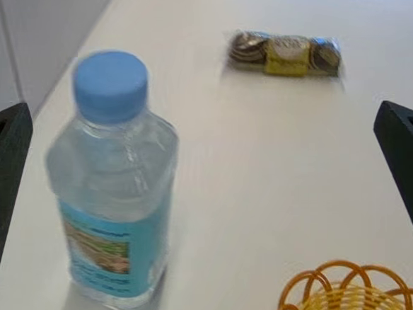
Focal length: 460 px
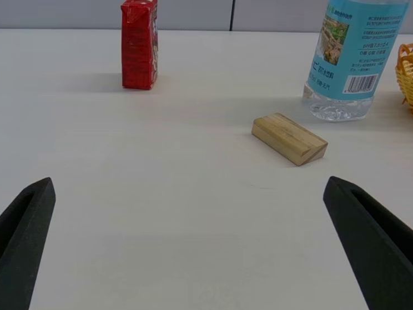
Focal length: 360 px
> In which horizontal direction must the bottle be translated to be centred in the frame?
Left.
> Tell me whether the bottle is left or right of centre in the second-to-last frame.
Left.
